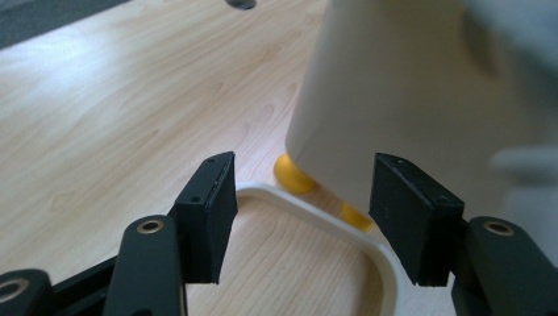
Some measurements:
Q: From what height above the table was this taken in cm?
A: 25.8
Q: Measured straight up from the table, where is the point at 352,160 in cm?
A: 11.2
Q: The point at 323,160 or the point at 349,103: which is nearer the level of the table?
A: point at 323,160
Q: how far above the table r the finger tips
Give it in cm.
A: 16.1
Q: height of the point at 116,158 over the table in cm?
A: 0.0
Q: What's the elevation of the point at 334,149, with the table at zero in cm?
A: 11.1
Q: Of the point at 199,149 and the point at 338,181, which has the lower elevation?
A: point at 199,149
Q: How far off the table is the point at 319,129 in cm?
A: 11.7
